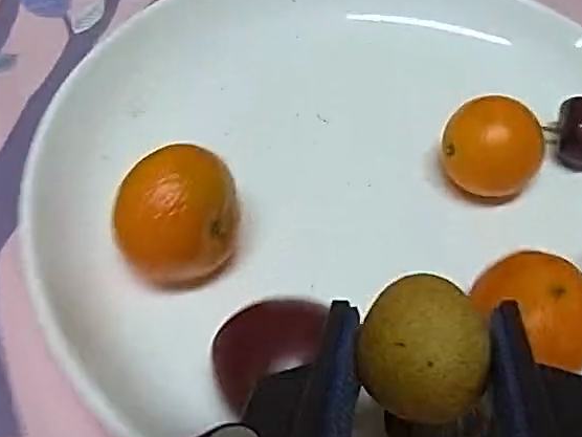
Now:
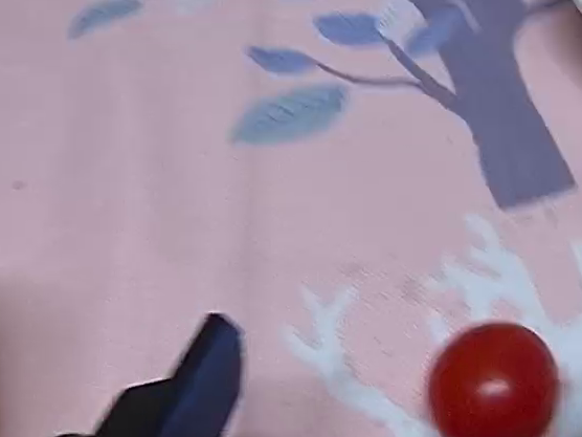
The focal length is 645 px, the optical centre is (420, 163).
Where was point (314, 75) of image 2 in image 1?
out of view
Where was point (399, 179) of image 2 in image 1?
out of view
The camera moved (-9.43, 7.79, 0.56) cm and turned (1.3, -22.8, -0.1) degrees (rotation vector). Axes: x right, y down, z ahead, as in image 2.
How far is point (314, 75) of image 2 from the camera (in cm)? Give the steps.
Same point in image 1: out of view, so can't triangulate
Depth: about 23.4 cm
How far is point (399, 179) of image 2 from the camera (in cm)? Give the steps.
Same point in image 1: out of view, so can't triangulate
Depth: about 19.6 cm
